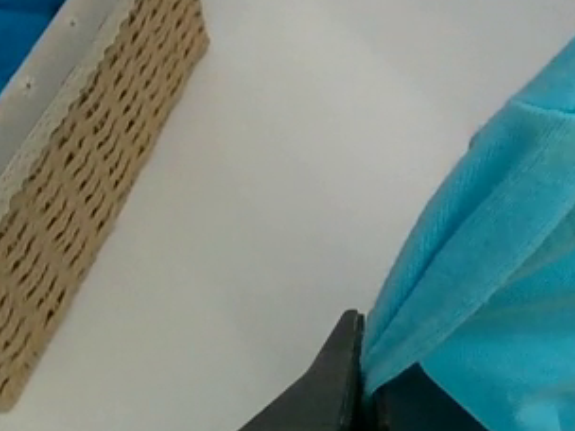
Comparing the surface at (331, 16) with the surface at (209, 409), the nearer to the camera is the surface at (209, 409).
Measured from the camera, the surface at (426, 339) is 102 mm away.
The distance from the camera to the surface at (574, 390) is 156 mm.
